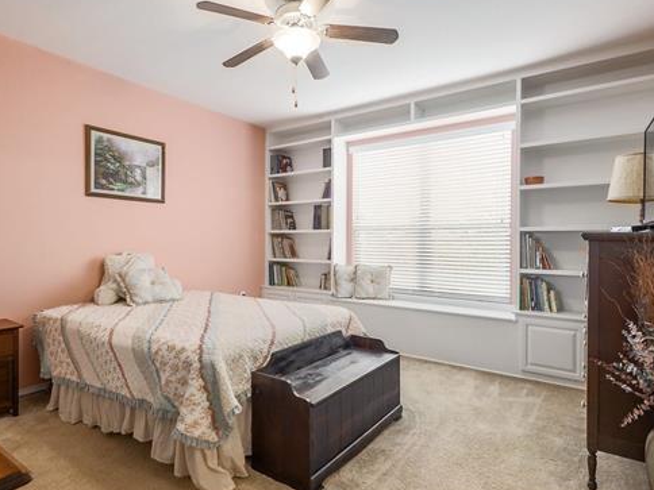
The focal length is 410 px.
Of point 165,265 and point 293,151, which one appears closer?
point 165,265

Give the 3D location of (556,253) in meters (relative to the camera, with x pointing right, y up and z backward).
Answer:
(1.94, -0.07, -3.63)

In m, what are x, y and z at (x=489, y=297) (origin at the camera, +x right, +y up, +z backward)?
(1.56, -0.51, -4.07)

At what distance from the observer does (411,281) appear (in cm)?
456

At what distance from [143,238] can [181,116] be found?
1.33m

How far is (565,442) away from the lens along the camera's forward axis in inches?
95.7

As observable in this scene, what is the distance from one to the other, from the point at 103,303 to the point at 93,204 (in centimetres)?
88

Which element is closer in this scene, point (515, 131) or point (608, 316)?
point (608, 316)

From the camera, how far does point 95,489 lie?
1.82 meters

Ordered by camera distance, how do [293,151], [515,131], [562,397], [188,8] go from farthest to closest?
[293,151] → [515,131] → [562,397] → [188,8]

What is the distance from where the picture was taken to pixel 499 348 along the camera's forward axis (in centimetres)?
361

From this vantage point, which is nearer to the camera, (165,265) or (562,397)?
(562,397)

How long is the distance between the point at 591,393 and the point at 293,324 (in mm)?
1542

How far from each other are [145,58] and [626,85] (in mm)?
3683

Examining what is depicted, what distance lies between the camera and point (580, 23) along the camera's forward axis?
9.25 ft

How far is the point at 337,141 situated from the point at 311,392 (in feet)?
10.9

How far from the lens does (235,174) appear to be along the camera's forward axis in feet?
15.6

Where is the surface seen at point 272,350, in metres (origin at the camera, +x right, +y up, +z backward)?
(-0.31, -0.59, -2.24)

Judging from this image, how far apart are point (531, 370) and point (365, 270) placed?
179cm

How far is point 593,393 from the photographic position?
6.52 feet

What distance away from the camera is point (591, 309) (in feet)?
6.54

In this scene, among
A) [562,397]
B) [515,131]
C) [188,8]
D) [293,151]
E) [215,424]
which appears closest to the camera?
[215,424]

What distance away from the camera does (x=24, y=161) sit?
2.87 m
